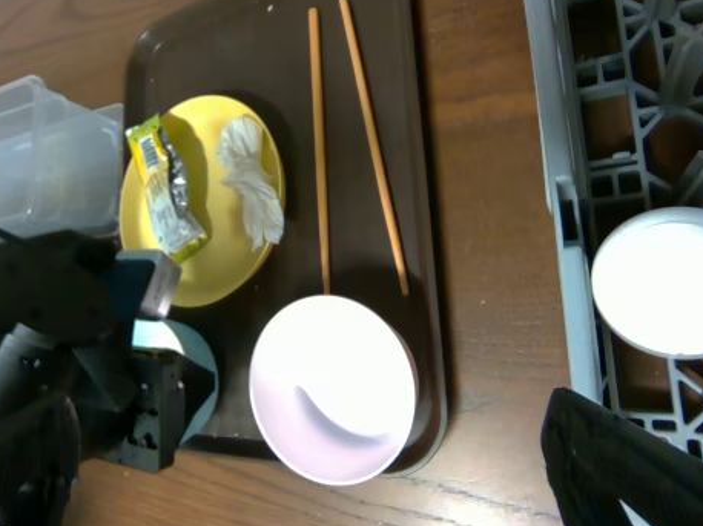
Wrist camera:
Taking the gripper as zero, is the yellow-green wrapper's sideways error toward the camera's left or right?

left

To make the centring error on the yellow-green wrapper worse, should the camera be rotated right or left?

right

